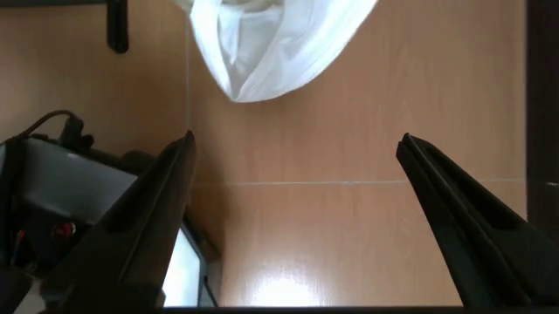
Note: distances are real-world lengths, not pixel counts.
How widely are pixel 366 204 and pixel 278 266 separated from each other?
0.256 meters

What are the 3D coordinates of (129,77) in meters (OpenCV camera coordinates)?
(-0.372, -0.198, 0.703)

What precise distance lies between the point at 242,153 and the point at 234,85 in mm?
288

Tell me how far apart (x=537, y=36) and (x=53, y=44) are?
1.166 m

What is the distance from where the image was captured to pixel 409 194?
2.201 ft

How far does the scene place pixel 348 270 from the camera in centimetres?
67.1

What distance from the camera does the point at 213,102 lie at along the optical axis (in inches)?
27.33

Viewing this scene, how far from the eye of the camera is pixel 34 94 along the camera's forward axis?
2.330 feet

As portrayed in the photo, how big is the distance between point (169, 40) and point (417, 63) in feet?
1.997

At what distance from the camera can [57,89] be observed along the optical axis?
0.709m

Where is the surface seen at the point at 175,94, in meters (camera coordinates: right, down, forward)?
(-0.256, -0.153, 0.698)

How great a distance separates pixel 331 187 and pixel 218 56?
1.334ft

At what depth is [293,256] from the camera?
0.678 metres

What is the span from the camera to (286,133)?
2.239 feet

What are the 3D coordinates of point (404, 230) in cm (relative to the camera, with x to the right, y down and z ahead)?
(29.5, 17.4, 66.6)

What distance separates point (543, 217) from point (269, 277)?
0.641 metres

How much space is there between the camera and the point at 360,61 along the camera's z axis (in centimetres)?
68.1

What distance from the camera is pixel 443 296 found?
658 mm
